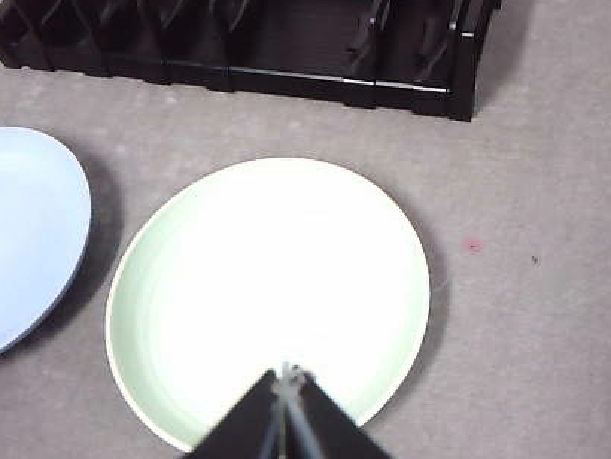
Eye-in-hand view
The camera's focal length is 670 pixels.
| Distance (point [568, 88], the green plate located at [268, 294]) | 24.6 cm |
| the green plate located at [268, 294] camera range | 43.1 cm |
| farther target (point [552, 246], point [105, 6]) | Point [105, 6] |
| Euclidean point [599, 455]–point [601, 418] | 2.0 cm |
| spatial distance point [105, 6] to point [266, 261] | 26.5 cm |
| point [266, 261] camera distance | 44.3 cm |
